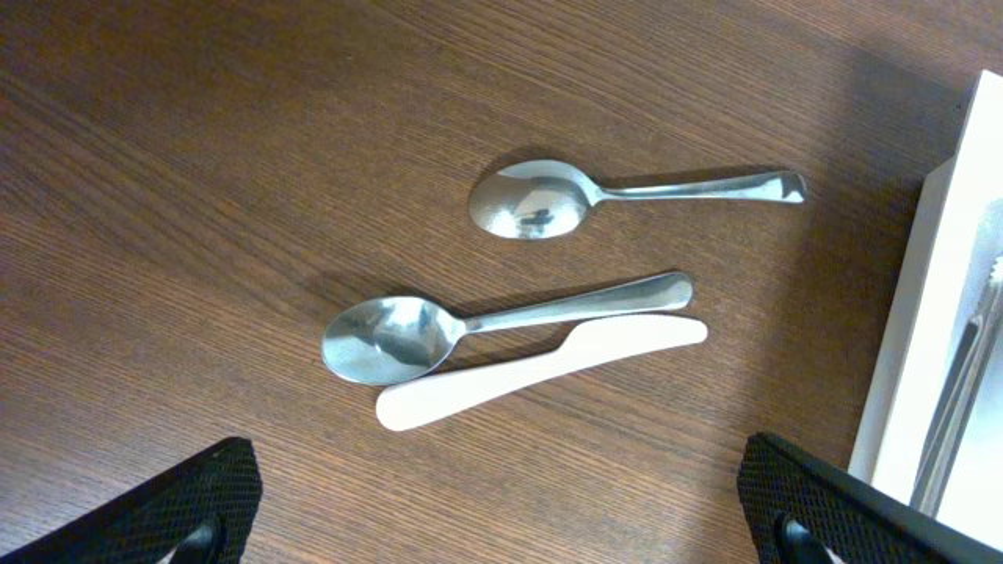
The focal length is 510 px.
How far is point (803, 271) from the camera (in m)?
0.28
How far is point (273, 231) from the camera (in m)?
0.26
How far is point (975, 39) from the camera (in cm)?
31.6
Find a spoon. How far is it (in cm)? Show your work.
Position in the image: (392, 337)
Opposite edges: (321, 349), (687, 303)
Size in pixels = sqrt((687 - 321)^2 + (349 - 303)^2) = 369 px
Actual size ≈ 18.8 cm
Distance from the camera = focal length * actual size / size in pixels = 510 * 18.8 / 369 = 26.0 cm
